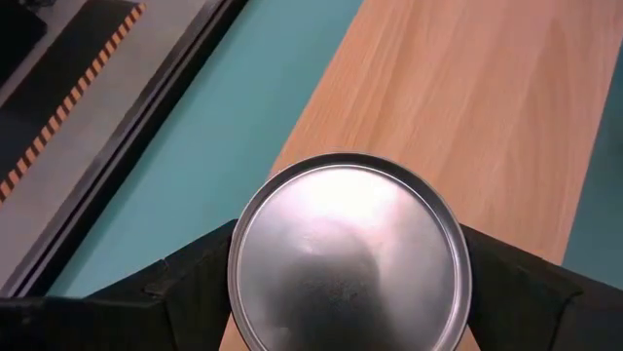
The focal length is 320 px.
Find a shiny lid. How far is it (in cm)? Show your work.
Pixel: (348, 278)
Endpoints: (231, 252), (466, 252)
Apparent span = 466 − 231 = 235 px
True span ≈ 6.5 cm
Depth = focal length × true span / apparent span = 320 × 6.5 / 235 = 8.9 cm
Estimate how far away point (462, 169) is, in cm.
21.1
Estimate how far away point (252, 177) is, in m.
0.292
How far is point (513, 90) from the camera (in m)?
0.224
